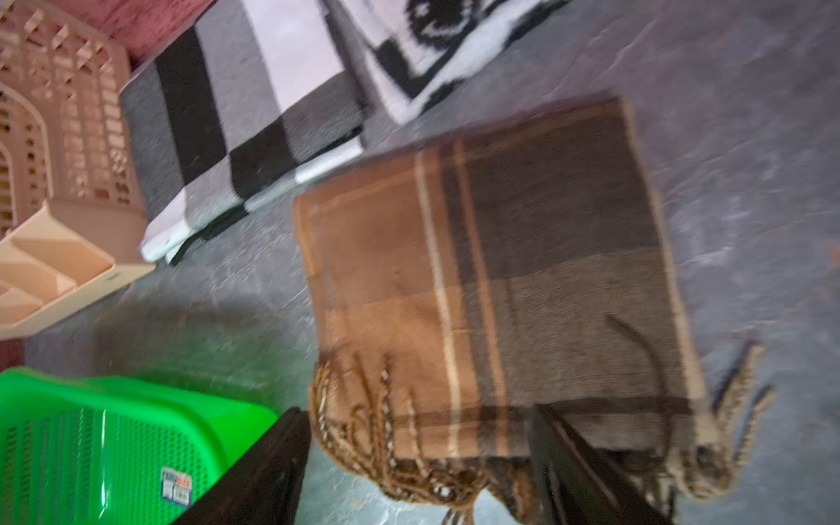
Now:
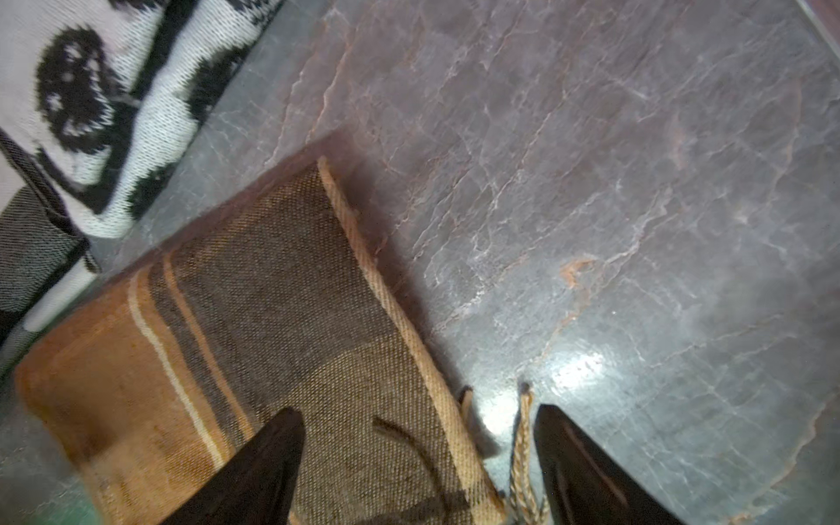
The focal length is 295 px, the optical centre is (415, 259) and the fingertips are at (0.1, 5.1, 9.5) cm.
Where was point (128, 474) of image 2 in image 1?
[354, 305]
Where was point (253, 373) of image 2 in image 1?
[508, 248]
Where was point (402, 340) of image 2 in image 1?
[663, 256]
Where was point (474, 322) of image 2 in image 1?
[712, 272]
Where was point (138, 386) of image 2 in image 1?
[395, 236]
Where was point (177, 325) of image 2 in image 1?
[452, 196]
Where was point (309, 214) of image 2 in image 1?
[609, 133]
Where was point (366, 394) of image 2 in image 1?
[606, 295]
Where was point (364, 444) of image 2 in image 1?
[591, 335]
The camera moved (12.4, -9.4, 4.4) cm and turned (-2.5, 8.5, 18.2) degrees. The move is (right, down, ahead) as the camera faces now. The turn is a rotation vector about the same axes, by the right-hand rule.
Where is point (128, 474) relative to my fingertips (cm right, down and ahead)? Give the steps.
In image 1: (354, 305)
Lens distortion: small
With the camera's turn undone = (354, 305) rotated by (2.5, -8.5, -18.2) degrees = (324, 318)
Shift in x = 324 - 128 = 196 px
Pixels from centre = 324 - 415 = -91 px
Depth = (focal length · move right - pixels from centre · move ahead) / shift = (295 · 12.4 - (-91) · 4.4) / 196 = (3658 - (-400.4)) / 196 = 4058.4 / 196 = 20.7 cm
Right of the camera ≈ -20.2 cm
Down from the camera ≈ 14.2 cm
Offset = (right, down, depth) - fingertips = (-20.2, 14.2, 20.7) - (0.1, 5.1, 9.5) = (-20.3, 9.1, 11.2) cm
Between the fingers? no
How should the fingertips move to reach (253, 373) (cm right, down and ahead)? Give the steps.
In image 1: (508, 248)
Lens distortion: small
With the camera's turn undone = (508, 248) rotated by (2.5, -8.5, -18.2) degrees = (453, 215)
Shift in x = 453 - 253 = 200 px
Pixels from centre = 453 - 415 = 38 px
Depth = (focal length · move right - pixels from centre · move ahead) / shift = (295 · 12.4 - 38 · 4.4) / 200 = (3658 - 167.2) / 200 = 3490.8 / 200 = 17.5 cm
Right of the camera ≈ -9.7 cm
Down from the camera ≈ 6.3 cm
Offset = (right, down, depth) - fingertips = (-9.7, 6.3, 17.5) - (0.1, 5.1, 9.5) = (-9.8, 1.2, 8.0) cm
Between the fingers? no
